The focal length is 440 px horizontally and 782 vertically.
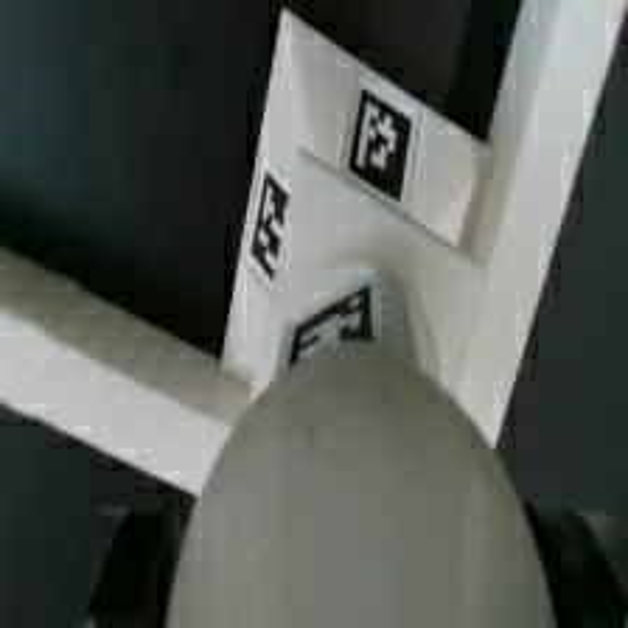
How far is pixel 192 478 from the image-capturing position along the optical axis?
0.569 feet

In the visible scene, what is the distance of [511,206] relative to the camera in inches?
6.15

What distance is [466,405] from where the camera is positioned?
0.171m

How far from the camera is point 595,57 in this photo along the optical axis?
144mm

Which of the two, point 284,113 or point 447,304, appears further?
point 284,113

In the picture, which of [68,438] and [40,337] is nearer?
[40,337]

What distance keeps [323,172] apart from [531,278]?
0.085 m

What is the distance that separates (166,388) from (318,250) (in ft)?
0.258

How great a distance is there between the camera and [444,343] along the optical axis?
0.129 m

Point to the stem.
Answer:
(335, 323)

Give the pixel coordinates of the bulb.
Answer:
(351, 492)

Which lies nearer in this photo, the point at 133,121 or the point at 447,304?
the point at 447,304

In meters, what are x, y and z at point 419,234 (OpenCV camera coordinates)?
(0.028, -0.012, 0.123)

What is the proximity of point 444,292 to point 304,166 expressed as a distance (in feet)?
0.145

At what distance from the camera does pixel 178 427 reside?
0.169 meters

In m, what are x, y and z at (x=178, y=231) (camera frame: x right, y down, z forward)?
(-0.059, -0.018, 0.186)

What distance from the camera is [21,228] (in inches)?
7.28

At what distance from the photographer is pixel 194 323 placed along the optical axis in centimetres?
19.4

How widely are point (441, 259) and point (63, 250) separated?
156 millimetres
